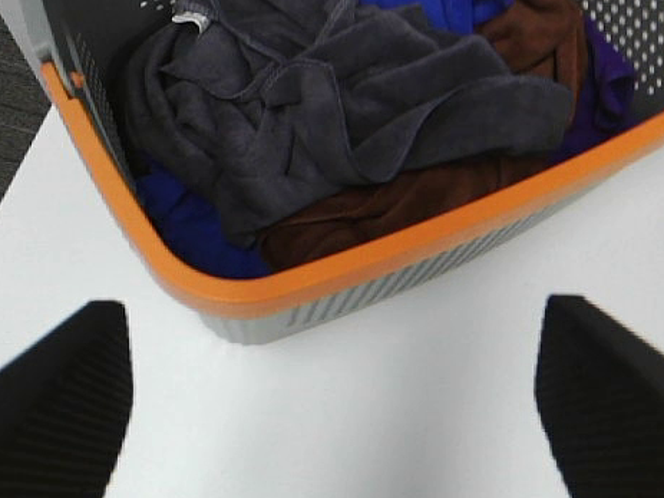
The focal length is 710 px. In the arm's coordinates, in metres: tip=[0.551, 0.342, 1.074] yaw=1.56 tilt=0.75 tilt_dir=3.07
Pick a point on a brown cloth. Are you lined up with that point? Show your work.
Brown cloth: at (538, 36)
Going straight down, the gripper lands at: (285, 424)
Error right in the picture: about 0.160 m
Error up in the picture: about 0.246 m
Picture right, in the arm's axes = (cos(yaw), sin(yaw)) = (cos(1.56), sin(1.56)) = (0.011, 1.000)
Picture up, in the arm's axes = (-sin(yaw), cos(yaw)) = (-1.000, 0.011)
Move = error right * picture right + error up * picture up = 0.160 * (0.011, 1.000) + 0.246 * (-1.000, 0.011) = (-0.244, 0.163) m
Goal = tip + move = (0.551, 0.342) + (-0.244, 0.163) = (0.307, 0.505) m
Length of the move = sqrt((-0.244)^2 + 0.163^2) = 0.293 m
Lined up (within 0.02 m)? 0.293 >= 0.02, so no
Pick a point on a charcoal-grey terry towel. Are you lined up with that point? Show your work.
Charcoal-grey terry towel: at (309, 94)
Going straight down, the gripper lands at: (285, 424)
Error right in the picture: about 0.004 m
Error up in the picture: about 0.171 m
Picture right, in the arm's axes = (cos(yaw), sin(yaw)) = (cos(1.56), sin(1.56)) = (0.011, 1.000)
Picture up, in the arm's axes = (-sin(yaw), cos(yaw)) = (-1.000, 0.011)
Move = error right * picture right + error up * picture up = 0.004 * (0.011, 1.000) + 0.171 * (-1.000, 0.011) = (-0.171, 0.006) m
Goal = tip + move = (0.551, 0.342) + (-0.171, 0.006) = (0.380, 0.348) m
Length of the move = sqrt((-0.171)^2 + 0.006^2) = 0.171 m
Lined up (within 0.02 m)? 0.171 >= 0.02, so no
